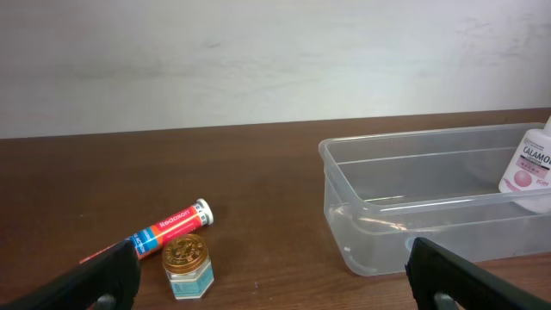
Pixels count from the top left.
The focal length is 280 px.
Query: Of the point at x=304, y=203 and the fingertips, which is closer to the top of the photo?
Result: the point at x=304, y=203
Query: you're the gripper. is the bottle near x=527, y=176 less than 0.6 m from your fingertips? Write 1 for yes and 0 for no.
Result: 1
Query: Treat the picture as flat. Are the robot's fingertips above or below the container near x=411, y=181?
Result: below
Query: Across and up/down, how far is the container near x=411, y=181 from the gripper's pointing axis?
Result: 0.182 m to the right / 0.124 m down
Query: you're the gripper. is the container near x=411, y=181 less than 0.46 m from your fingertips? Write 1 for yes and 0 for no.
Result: 1
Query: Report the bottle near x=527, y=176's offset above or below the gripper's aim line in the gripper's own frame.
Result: 0.101 m down
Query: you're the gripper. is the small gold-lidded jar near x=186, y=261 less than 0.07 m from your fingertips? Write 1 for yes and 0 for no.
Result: 0
